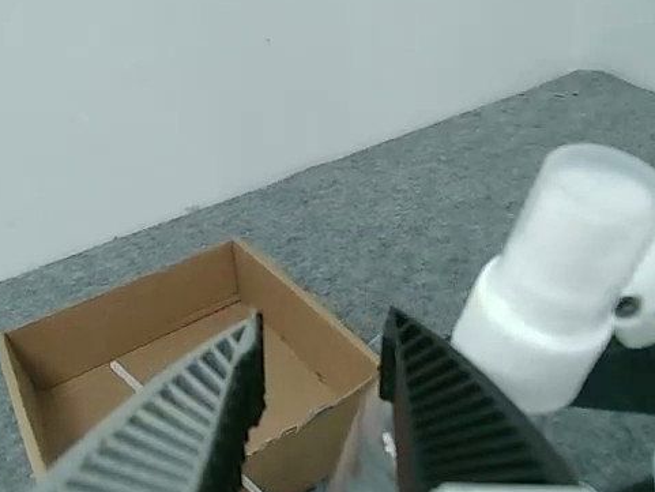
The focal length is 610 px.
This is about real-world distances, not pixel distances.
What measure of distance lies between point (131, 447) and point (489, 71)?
678 millimetres

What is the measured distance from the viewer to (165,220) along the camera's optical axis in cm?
54.0

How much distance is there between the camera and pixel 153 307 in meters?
0.388

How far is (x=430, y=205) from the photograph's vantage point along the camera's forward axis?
20.50 inches

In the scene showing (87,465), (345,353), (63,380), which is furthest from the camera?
(63,380)

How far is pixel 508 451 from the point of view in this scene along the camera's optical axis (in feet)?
0.311

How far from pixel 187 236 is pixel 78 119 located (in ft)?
0.405

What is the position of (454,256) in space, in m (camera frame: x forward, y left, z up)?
(0.453, -0.094, -0.008)

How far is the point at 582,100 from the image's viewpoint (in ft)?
2.254

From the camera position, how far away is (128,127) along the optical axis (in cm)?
48.6

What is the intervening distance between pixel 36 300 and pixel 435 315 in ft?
0.948

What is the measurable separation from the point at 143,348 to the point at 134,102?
20.0 centimetres

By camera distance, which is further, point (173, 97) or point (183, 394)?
point (173, 97)

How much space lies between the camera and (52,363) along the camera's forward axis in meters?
0.363

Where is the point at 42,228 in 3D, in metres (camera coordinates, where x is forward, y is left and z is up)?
(0.483, 0.223, 0.014)

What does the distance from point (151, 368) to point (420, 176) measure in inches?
11.92

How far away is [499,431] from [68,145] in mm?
443

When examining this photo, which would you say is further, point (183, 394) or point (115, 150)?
point (115, 150)

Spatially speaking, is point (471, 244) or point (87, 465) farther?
point (471, 244)

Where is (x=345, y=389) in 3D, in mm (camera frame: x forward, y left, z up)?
(336, -10, -78)

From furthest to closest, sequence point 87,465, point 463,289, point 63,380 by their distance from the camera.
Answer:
point 463,289, point 63,380, point 87,465

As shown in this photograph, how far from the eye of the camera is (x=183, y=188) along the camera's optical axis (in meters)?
0.537

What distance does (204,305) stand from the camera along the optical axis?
0.411 metres
